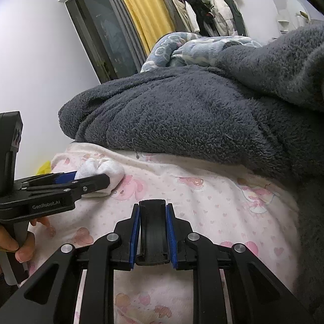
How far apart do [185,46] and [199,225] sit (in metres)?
0.53

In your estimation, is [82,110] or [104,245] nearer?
[104,245]

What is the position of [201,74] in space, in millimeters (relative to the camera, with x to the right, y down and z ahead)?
(68, -148, 222)

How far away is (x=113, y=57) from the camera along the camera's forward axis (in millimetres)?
1885

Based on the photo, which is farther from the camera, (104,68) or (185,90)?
(104,68)

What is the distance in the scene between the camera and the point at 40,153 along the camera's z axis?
3.374ft

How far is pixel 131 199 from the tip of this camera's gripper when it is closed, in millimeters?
53

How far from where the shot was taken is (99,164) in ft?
0.63

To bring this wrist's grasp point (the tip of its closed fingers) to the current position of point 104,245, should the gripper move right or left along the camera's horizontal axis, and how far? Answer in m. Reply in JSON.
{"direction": "left", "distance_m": 0.022}

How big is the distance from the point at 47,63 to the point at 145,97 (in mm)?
1747

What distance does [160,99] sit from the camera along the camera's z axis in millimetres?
203

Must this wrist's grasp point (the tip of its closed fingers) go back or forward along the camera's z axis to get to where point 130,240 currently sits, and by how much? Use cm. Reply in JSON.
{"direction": "back", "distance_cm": 5.2}

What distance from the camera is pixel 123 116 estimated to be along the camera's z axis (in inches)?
9.27

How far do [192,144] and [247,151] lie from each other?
60 mm

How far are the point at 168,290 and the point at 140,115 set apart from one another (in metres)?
0.21

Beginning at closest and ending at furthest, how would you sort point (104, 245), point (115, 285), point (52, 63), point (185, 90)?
point (104, 245) < point (115, 285) < point (185, 90) < point (52, 63)

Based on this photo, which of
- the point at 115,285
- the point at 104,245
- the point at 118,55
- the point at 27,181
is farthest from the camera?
the point at 118,55

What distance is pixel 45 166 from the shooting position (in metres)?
0.98

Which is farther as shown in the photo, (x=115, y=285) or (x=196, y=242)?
(x=115, y=285)

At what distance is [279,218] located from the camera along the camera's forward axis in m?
0.10

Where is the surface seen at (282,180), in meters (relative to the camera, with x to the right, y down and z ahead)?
(0.127, 0.018, 0.123)

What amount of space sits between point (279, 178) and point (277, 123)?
2.18 inches

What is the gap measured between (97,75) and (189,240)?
8.569 ft

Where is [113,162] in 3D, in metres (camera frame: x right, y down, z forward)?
(-0.064, 0.001, 0.196)

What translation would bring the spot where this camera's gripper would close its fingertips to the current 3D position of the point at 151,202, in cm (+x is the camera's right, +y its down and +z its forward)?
(-0.1, -1.1, -1.5)

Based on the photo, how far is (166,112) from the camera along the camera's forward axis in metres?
0.18

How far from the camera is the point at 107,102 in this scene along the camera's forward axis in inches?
11.52
